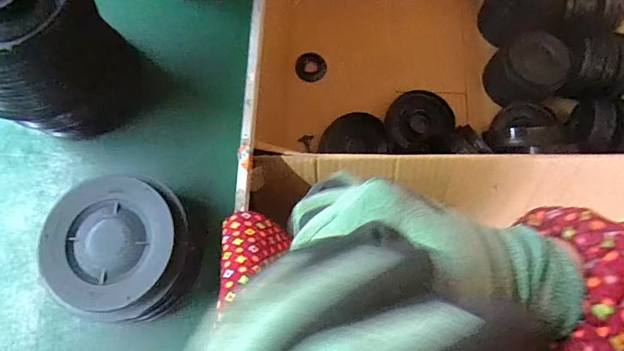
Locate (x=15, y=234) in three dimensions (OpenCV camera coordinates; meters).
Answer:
(-0.287, 0.057, 0.425)

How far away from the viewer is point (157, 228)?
361mm

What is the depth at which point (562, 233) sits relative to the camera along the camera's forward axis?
23.4cm

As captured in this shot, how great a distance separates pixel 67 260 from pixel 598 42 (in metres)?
0.855

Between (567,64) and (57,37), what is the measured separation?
31.04 inches

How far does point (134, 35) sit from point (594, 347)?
0.465m

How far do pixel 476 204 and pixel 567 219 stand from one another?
11.30 inches

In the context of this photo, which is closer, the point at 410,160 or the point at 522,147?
the point at 410,160

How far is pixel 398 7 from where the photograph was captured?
0.930 metres

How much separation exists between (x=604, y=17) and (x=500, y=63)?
0.177 metres

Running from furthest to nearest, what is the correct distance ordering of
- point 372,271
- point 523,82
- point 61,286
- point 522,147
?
1. point 523,82
2. point 522,147
3. point 61,286
4. point 372,271

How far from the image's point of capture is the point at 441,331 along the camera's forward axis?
0.103m

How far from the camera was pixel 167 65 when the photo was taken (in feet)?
1.500

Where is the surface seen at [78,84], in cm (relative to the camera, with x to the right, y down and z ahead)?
(-22.7, -8.8, 42.7)

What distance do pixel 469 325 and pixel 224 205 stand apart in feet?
1.121

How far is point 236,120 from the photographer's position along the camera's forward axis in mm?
451

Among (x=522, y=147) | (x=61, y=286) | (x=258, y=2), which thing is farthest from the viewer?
(x=522, y=147)

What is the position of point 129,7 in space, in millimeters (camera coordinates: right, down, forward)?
(-198, -182, 476)

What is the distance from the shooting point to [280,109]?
85.4 cm

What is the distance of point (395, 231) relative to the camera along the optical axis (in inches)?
7.99

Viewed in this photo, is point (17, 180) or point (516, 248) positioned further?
point (17, 180)

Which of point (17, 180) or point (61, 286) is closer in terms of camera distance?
point (61, 286)

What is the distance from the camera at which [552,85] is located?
0.800 metres
